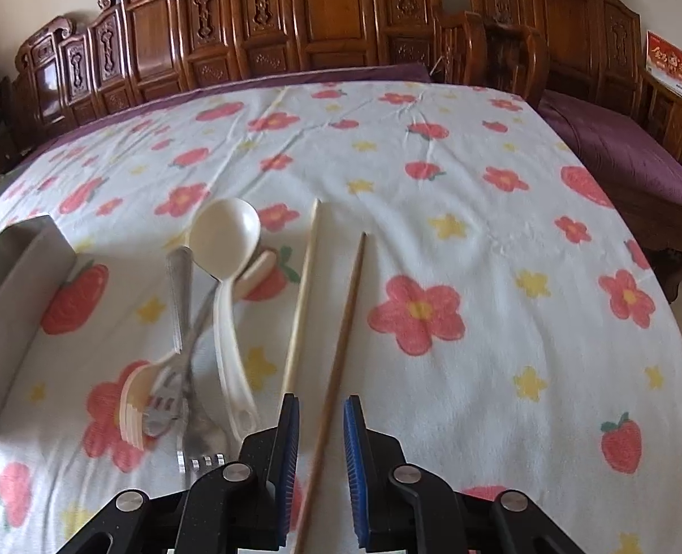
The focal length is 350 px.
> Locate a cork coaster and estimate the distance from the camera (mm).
I'd need a view that shows the cork coaster, and this one doesn't.
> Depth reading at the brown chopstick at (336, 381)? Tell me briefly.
Roughly 172 millimeters.
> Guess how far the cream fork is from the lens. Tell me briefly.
Close to 145 millimeters.
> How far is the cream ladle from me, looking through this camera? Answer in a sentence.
It's about 233 millimeters away.
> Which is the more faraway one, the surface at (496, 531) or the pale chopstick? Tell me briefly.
Probably the pale chopstick.
